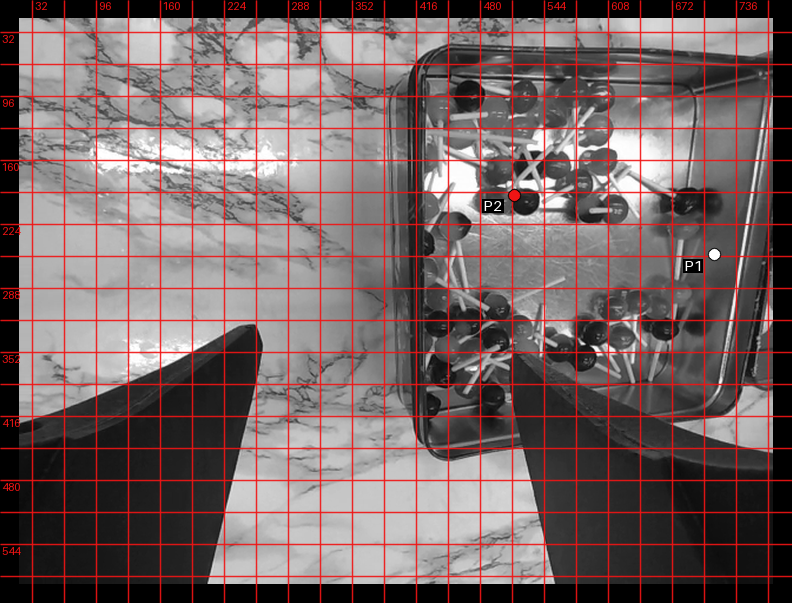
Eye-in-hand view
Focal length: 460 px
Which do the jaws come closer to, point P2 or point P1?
closer: point P2
